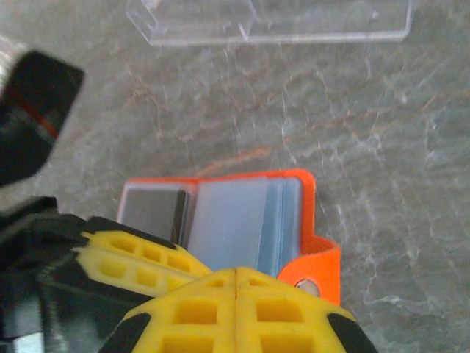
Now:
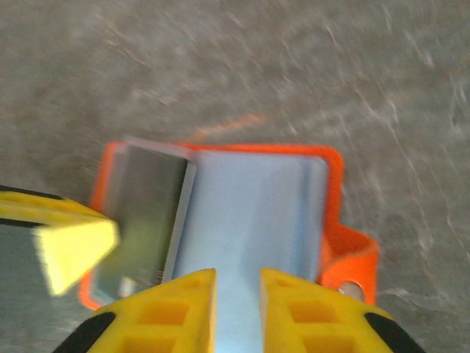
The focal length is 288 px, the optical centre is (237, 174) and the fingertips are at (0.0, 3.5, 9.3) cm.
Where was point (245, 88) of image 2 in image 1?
[253, 126]
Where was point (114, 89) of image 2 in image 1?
[140, 130]
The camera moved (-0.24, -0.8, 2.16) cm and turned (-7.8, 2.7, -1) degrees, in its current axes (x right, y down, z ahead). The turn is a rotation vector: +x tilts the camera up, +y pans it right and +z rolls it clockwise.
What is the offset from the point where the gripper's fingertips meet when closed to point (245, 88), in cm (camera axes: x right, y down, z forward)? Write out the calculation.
Match in image 1: (253, 126)
Lens distortion: small
Without the rotation = (253, 126) rotated by (7.8, -2.7, 1) degrees = (241, 85)
Parallax in x = 241 - 245 = -4 px, too small to triangulate
Depth by eye ~ 15.2 cm
Right of the camera = (x - centre x) * depth / focal length = (245 - 237) * 15.2 / 288 = 0.4 cm
Down from the camera = (y - centre y) * depth / focal length = (88 - 174) * 15.2 / 288 = -4.5 cm
Offset = (right, down, depth) - fingertips = (0.4, -4.5, 15.2) - (0.0, 3.5, 9.3) = (0.4, -8.0, 5.9) cm
Between the fingers? no
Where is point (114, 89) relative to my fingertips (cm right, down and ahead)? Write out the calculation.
Match in image 1: (140, 130)
Lens distortion: small
Without the rotation = (140, 130) rotated by (7.8, -2.7, 1) degrees = (122, 86)
Parallax in x = 122 - 114 = 8 px, too small to triangulate
Depth by eye ~ 19.4 cm
Right of the camera = (x - centre x) * depth / focal length = (114 - 237) * 19.4 / 288 = -8.3 cm
Down from the camera = (y - centre y) * depth / focal length = (89 - 174) * 19.4 / 288 = -5.7 cm
Offset = (right, down, depth) - fingertips = (-8.3, -5.7, 19.4) - (0.0, 3.5, 9.3) = (-8.3, -9.2, 10.1) cm
Between the fingers? no
